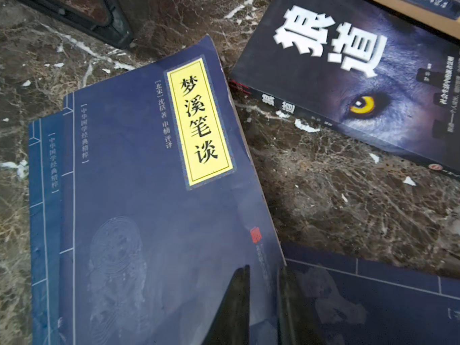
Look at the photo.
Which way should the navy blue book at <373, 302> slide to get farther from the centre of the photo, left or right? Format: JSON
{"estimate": "right"}
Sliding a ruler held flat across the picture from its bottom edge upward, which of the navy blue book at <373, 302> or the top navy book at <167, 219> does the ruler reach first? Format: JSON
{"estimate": "the navy blue book"}
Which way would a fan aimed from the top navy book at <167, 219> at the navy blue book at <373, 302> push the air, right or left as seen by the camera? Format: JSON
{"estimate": "right"}
